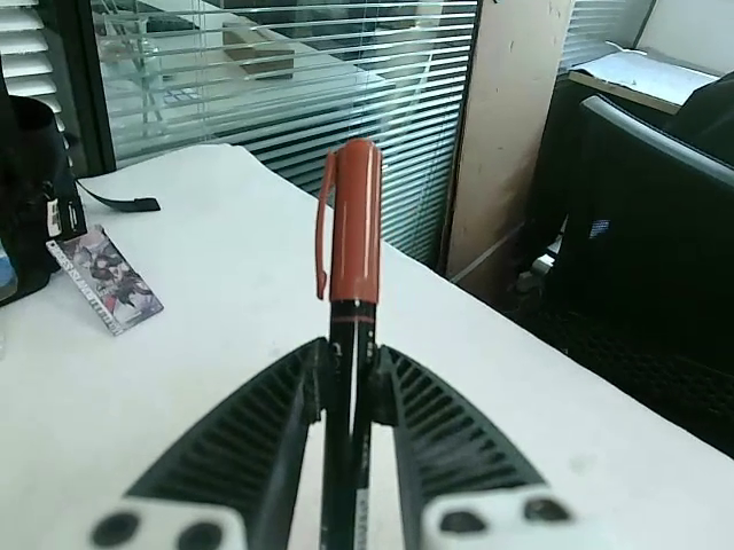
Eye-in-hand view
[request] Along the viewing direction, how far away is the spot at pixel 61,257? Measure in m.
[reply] 0.448 m
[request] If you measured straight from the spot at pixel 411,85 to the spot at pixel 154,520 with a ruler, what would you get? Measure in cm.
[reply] 104.6 cm
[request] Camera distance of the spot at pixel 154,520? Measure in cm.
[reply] 7.2 cm
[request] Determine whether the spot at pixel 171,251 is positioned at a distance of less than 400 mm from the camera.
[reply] No
